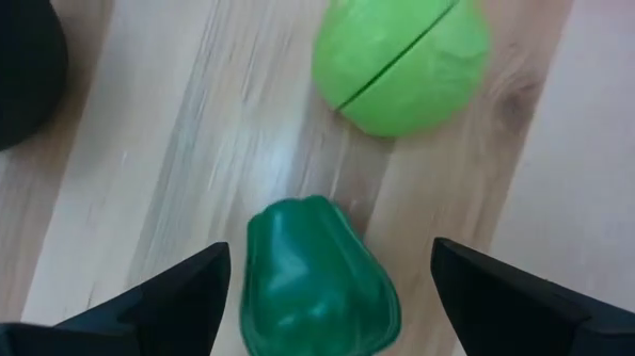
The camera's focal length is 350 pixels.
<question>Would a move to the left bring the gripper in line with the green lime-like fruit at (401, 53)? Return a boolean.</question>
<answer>false</answer>
